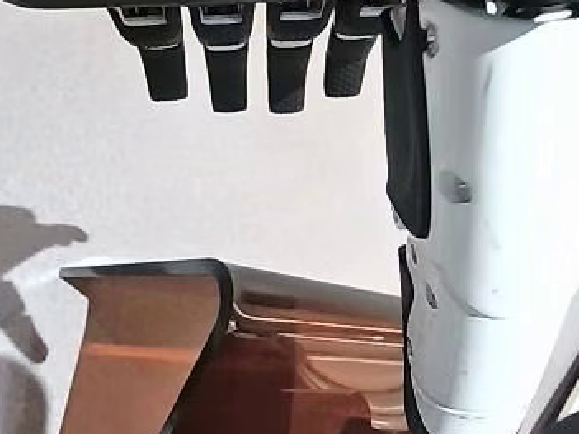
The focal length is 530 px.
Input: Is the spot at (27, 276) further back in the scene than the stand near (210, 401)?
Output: yes
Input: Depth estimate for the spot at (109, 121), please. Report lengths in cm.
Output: approximately 64.1 cm
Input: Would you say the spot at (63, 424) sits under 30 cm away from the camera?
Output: no
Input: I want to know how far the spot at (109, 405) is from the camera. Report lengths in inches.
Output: approximately 22.3 in
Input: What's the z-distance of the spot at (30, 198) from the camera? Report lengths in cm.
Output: approximately 56.0 cm
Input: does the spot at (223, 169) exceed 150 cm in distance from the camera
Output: no
